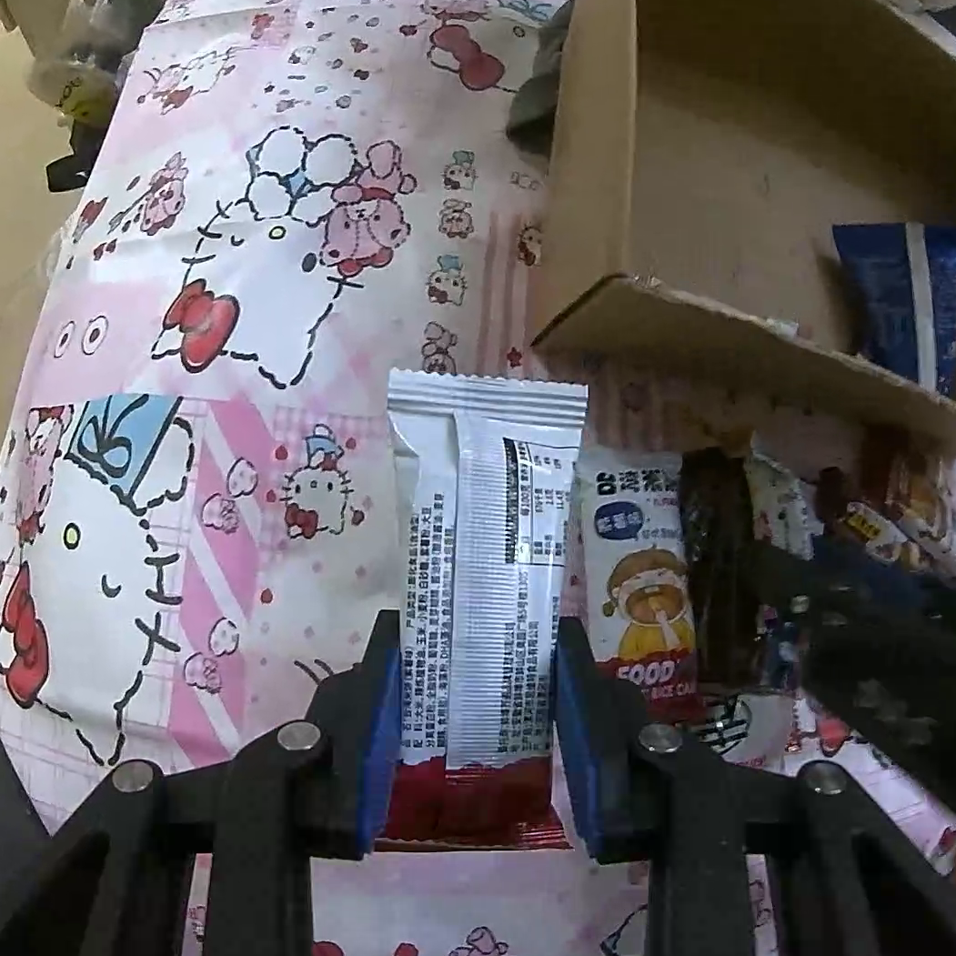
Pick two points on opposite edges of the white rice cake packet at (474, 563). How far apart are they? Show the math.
Actual size ≈ 8.1 cm
Opposite edges: (458, 768), (489, 378)
Apparent size = √((489 − 458)² + (768 − 378)²) = 391 px
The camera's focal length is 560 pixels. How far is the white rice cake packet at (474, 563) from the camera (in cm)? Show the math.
Depth = focal length × actual size / apparent size = 560 × 8.1 / 391 = 11.6 cm
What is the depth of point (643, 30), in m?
0.192
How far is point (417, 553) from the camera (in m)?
0.108
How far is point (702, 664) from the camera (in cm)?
18.4
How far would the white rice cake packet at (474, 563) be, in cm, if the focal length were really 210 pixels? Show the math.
Depth = focal length × actual size / apparent size = 210 × 8.1 / 391 = 4.4 cm
